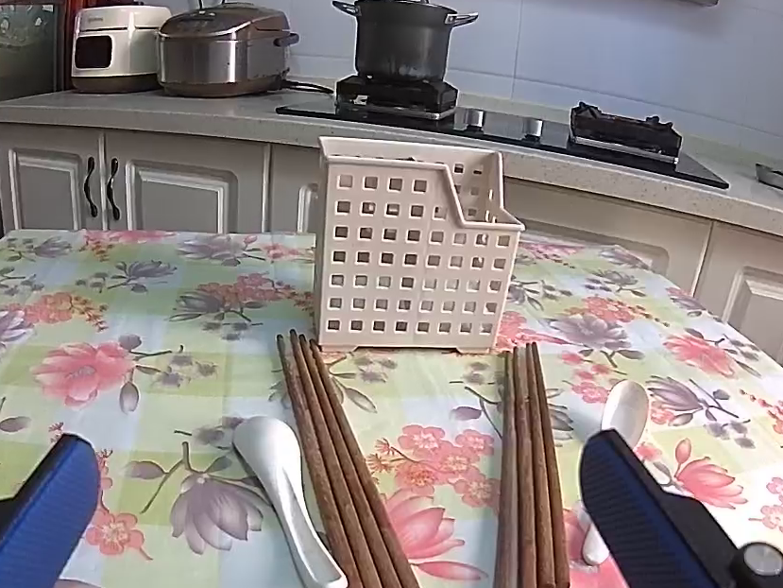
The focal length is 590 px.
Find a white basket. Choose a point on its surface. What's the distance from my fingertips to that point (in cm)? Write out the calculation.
Where the fingertips would meet: pixel (339, 428), depth ≈ 13.1 cm
White basket: pixel (418, 236), depth ≈ 40.8 cm
Forward = object depth - fingertip depth = 40.8 - 13.1 = 27.7 cm
Right of the fingertips ≈ 5.6 cm
Down from the fingertips ≈ -6.3 cm
Total distance = √(forward² + right² + down²) = √(27.7² + 5.6² + (-6.3)²) = 29.0 cm
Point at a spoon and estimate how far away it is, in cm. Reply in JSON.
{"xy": [266, 445], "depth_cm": 30.6}
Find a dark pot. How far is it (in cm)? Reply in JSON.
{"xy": [402, 35], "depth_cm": 104.7}
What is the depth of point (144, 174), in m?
1.092
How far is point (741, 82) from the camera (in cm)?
112.2
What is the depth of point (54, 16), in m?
1.506
